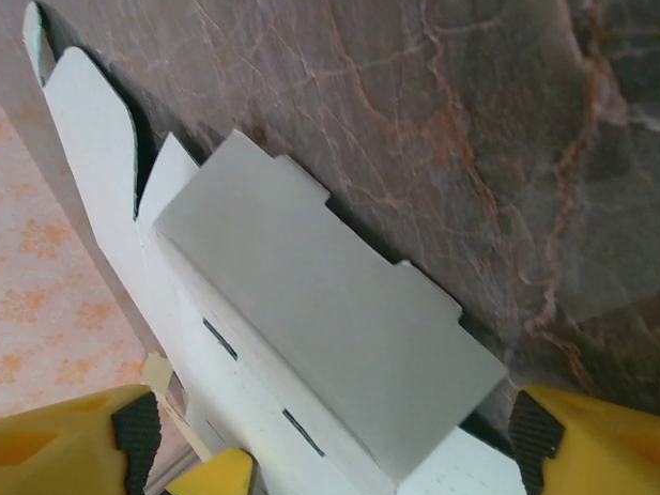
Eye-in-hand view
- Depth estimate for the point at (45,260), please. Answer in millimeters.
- About 542 mm from the camera.
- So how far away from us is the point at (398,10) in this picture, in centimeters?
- Approximately 7 cm.
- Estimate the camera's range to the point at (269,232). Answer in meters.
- I'd say 0.11 m.
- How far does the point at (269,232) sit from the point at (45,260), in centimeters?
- Straight line: 56 cm.
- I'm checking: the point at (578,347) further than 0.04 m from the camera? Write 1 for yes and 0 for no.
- 1
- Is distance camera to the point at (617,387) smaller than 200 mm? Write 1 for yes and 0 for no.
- 1
